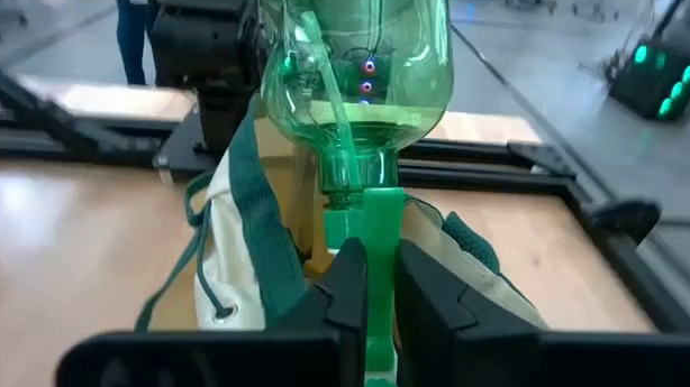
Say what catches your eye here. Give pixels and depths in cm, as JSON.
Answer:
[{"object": "green translucent spray bottle", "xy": [360, 62], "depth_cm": 11.1}]

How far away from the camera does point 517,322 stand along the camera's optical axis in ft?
0.20

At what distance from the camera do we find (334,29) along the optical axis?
4.34 inches

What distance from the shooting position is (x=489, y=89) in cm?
285.8

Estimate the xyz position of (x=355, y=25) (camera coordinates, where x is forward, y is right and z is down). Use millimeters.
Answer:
(110, 3, -51)

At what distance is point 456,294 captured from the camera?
0.07m

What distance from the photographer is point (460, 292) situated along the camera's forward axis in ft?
0.23

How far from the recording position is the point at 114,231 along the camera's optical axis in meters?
0.31

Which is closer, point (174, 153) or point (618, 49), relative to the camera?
point (174, 153)

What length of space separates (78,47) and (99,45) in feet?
0.44

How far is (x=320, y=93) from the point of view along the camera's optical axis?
0.365ft

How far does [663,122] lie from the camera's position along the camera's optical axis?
262.6 centimetres

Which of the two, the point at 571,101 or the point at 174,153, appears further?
the point at 571,101

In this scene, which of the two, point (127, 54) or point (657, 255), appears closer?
point (657, 255)

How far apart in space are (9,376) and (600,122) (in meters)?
3.14

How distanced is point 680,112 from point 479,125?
307.6cm

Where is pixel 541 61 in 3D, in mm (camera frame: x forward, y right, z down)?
(3518, 1916, -1295)

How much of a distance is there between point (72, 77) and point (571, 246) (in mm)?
2736
